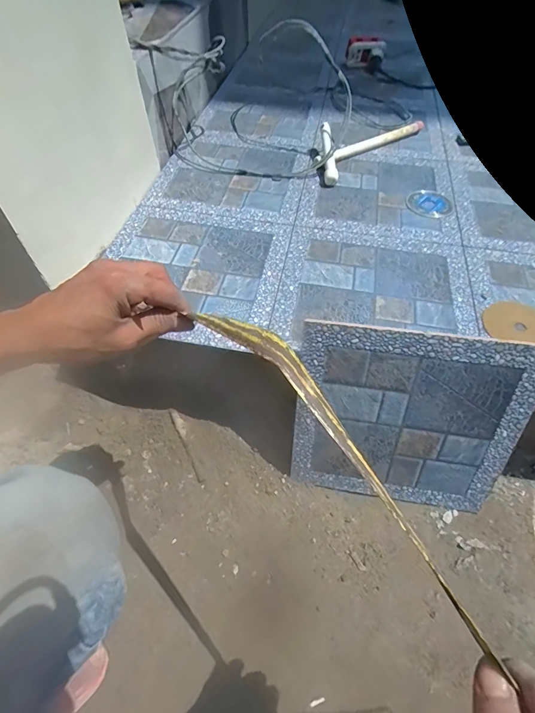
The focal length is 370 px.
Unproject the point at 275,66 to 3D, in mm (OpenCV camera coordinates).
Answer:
(26, -919, 1179)

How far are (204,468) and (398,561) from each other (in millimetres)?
325

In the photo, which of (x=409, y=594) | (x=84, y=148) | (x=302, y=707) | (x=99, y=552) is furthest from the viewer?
(x=84, y=148)

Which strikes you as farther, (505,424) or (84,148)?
(84,148)

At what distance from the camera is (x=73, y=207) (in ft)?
2.156

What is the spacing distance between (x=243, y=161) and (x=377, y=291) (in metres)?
0.453

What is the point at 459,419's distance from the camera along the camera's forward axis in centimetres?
49.3

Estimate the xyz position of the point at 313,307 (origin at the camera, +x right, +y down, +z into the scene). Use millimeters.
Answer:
(69, -72, 552)

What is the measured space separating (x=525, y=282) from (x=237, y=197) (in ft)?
1.721

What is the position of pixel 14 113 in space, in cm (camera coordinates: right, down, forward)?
(-31.4, -30.2, 46.3)

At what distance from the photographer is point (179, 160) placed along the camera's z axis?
797 mm

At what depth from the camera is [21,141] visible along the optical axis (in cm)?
50.4

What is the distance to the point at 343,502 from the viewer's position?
1.945ft

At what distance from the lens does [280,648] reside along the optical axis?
49.6 cm

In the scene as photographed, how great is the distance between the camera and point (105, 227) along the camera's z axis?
0.722 meters

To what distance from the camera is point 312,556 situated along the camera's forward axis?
0.546 m

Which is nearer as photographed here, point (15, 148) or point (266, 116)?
point (15, 148)

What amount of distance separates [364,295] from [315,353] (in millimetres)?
157

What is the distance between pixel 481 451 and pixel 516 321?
19.8cm

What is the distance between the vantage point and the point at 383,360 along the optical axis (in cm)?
47.1

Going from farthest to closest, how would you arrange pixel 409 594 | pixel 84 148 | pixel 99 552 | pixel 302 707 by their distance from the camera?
pixel 84 148 → pixel 409 594 → pixel 302 707 → pixel 99 552

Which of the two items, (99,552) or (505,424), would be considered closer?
(99,552)

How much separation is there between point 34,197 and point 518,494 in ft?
2.945
